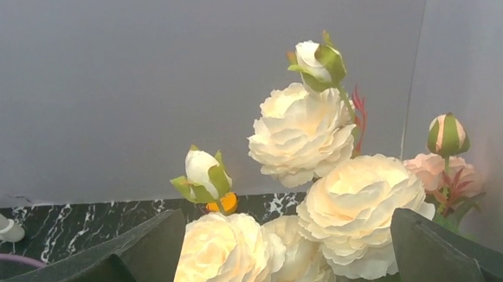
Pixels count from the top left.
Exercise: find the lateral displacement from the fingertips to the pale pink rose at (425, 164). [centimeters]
right: 10.8
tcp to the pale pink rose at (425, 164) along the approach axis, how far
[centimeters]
9.8
